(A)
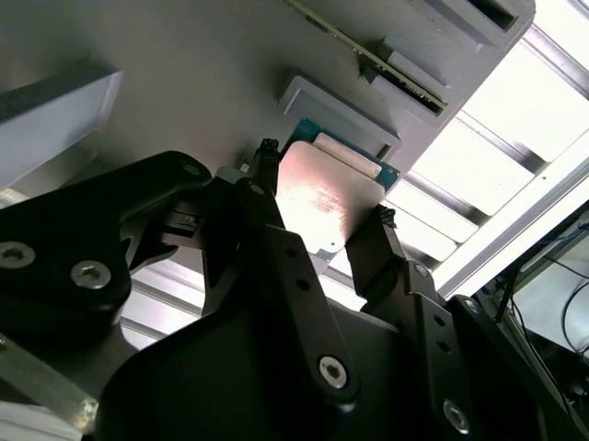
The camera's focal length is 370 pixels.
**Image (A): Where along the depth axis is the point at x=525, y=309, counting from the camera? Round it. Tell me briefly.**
Its depth is about 124 centimetres.

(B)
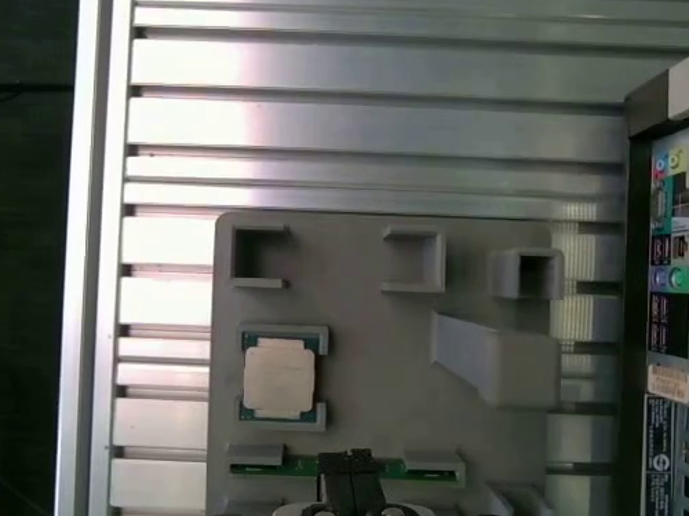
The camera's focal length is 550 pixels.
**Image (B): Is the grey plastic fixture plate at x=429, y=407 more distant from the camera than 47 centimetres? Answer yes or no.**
no

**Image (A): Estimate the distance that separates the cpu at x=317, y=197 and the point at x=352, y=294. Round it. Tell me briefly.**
Around 12 centimetres, point to point.

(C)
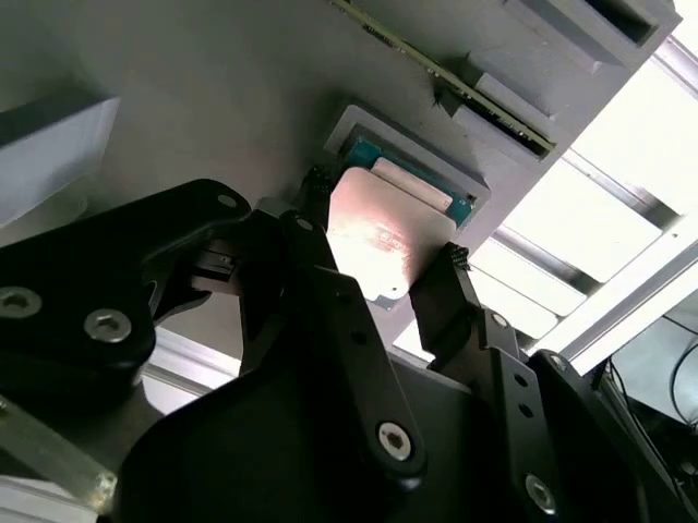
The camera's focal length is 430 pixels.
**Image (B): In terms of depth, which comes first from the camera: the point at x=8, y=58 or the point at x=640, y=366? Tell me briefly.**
The point at x=640, y=366, by the look of it.

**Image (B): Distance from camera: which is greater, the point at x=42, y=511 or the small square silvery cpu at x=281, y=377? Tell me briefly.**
The point at x=42, y=511 is farther.

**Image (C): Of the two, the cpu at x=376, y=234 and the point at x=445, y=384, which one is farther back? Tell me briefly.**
The cpu at x=376, y=234, I'd say.

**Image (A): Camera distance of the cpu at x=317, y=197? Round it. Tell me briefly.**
The camera is 14 centimetres from the cpu at x=317, y=197.

